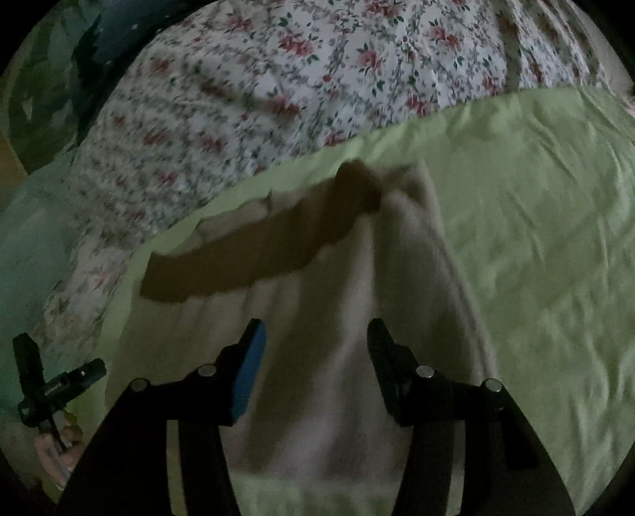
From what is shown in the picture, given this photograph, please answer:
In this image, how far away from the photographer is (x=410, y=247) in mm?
159

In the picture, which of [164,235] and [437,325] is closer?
[437,325]

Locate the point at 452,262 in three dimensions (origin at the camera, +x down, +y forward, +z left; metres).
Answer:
(0.001, 0.141, -0.089)

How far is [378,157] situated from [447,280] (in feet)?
0.700

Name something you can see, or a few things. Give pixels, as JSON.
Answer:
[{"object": "green cloth", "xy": [536, 238]}]

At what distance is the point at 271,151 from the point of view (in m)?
0.371

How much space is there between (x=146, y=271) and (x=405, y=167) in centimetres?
42.8

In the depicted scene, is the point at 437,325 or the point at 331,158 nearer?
the point at 437,325

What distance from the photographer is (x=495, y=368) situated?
105 mm

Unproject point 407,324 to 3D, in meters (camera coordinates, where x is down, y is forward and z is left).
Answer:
(0.040, 0.142, -0.058)

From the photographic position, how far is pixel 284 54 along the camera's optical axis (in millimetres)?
248

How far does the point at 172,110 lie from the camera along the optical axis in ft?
0.965

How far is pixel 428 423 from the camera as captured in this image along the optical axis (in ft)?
0.168

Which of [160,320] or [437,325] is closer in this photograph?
[437,325]

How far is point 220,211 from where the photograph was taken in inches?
15.19

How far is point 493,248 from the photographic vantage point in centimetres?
15.2

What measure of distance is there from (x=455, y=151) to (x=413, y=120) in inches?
4.44

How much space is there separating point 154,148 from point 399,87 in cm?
42.8
